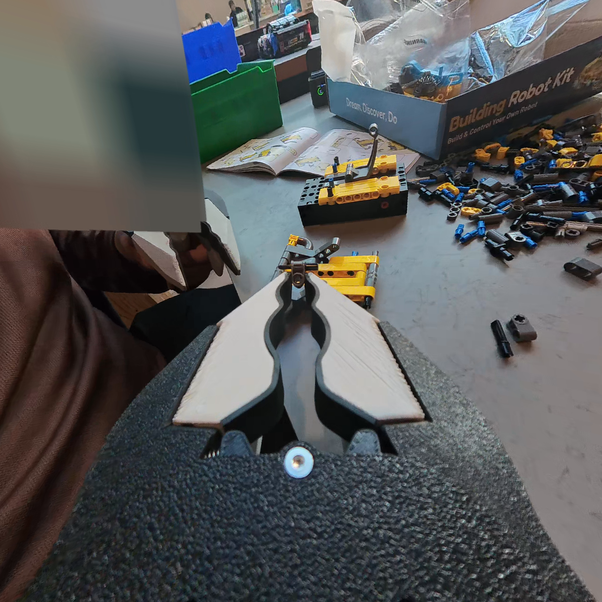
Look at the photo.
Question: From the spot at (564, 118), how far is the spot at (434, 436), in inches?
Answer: I get 16.3 in.

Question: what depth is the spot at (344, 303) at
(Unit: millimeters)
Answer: It's roughly 109 mm from the lens.

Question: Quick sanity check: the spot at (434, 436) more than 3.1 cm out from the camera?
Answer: Yes

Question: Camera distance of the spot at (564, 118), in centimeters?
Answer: Depth: 28.1 cm.

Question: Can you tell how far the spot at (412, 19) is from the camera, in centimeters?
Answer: 30.0 cm, roughly.

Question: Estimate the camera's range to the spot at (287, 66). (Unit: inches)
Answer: It's roughly 25.0 in from the lens.

